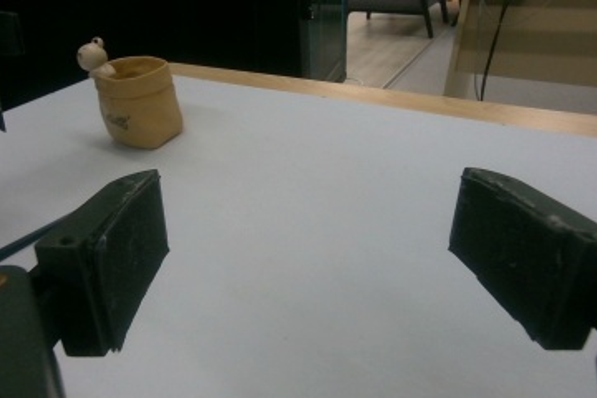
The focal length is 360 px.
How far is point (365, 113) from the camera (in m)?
0.409
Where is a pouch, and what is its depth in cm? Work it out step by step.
Pixel: (135, 100)
Opposite edges: (100, 105), (172, 75)
Span in the image = sqrt((172 - 100)^2 + (105 - 75)^2) = 78 px
Actual span: about 8.0 cm
Distance = focal length * actual span / span in the image = 360 * 8.0 / 78 = 36.9 cm
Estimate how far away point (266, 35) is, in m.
1.446
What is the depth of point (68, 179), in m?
0.348
